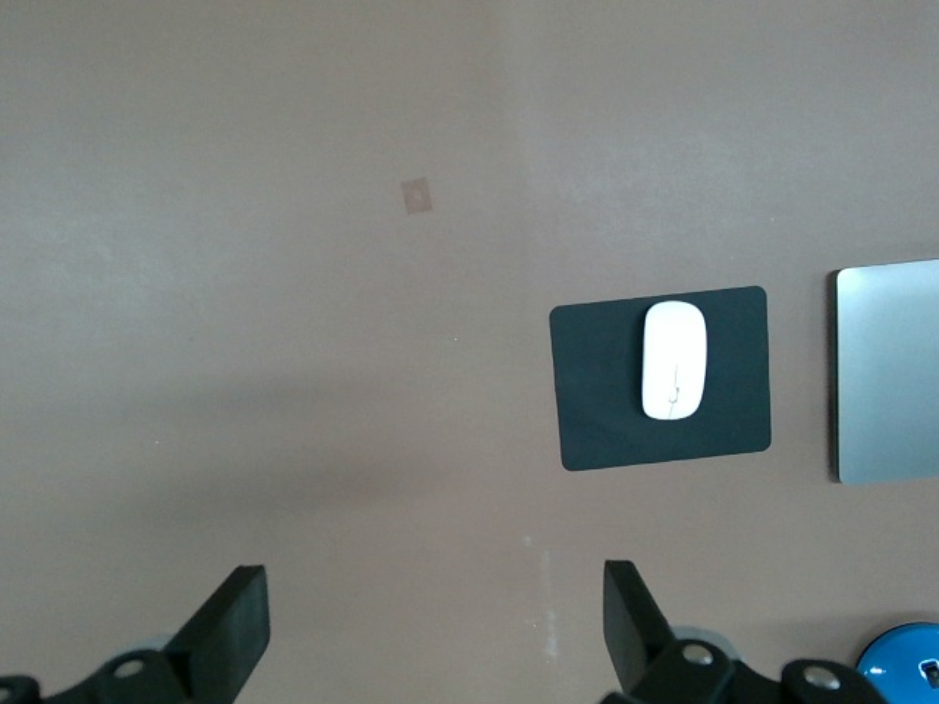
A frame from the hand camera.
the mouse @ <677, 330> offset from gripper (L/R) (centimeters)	19.7 to the right
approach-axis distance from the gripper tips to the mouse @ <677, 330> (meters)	0.366
